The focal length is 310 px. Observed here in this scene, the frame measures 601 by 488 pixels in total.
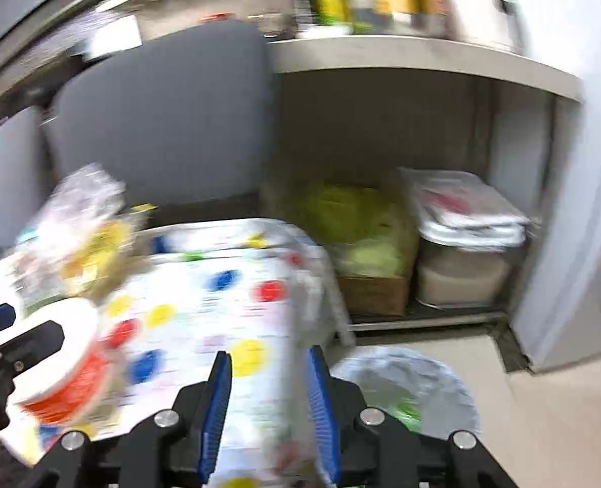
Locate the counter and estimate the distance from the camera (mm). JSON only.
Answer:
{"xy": [368, 51], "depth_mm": 404}

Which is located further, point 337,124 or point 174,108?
point 337,124

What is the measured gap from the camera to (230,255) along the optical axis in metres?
0.453

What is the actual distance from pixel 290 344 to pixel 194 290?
15.4cm

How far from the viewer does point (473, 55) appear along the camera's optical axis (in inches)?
15.16

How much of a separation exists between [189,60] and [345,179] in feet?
2.164

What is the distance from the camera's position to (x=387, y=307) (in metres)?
0.733

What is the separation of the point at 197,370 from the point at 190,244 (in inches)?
10.18

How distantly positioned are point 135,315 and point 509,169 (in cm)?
96.1

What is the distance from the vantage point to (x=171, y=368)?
270 millimetres

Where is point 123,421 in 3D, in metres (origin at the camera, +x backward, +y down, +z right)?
(-0.217, 0.159, -0.160)

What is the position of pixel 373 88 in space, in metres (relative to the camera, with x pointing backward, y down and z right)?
(-0.806, -0.452, 0.217)

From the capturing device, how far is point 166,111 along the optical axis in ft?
1.260

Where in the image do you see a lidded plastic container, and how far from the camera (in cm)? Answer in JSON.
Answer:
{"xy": [464, 242], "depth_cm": 61.1}

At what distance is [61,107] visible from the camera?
38.9 cm

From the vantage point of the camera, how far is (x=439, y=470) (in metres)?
0.059

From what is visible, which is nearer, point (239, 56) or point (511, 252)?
point (239, 56)

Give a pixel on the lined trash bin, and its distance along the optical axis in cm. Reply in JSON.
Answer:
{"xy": [409, 399], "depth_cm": 47.6}

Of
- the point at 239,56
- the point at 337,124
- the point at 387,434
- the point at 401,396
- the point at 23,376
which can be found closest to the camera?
the point at 387,434

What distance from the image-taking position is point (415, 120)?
846 mm
